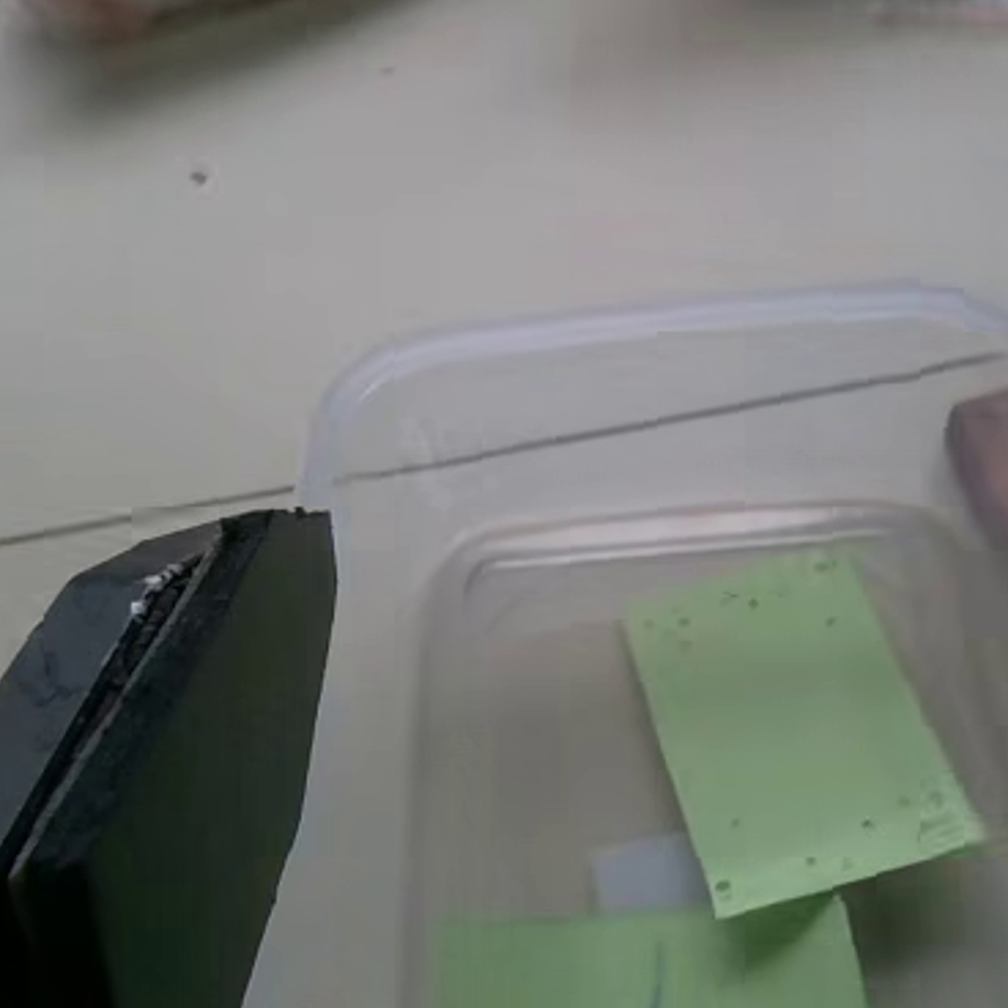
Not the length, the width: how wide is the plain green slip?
0.049 m
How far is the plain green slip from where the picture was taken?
0.205 m
